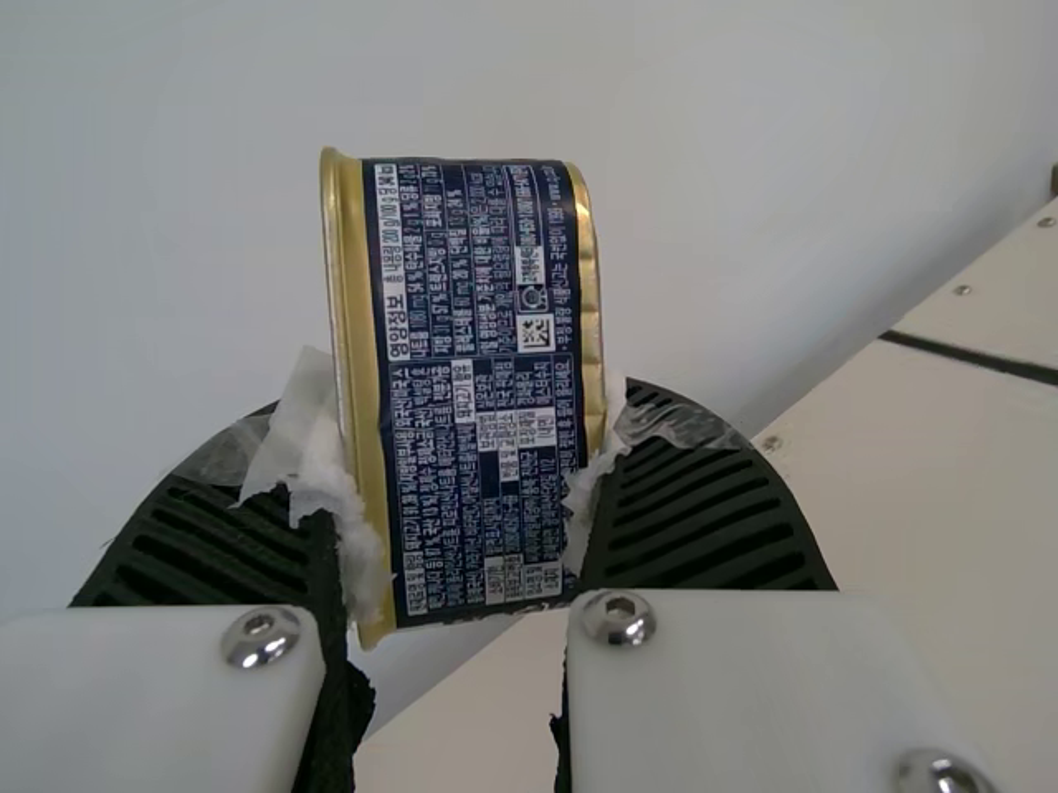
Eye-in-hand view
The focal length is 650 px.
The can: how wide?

1.7 inches

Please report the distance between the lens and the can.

4.1 inches

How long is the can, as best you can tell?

3.0 inches

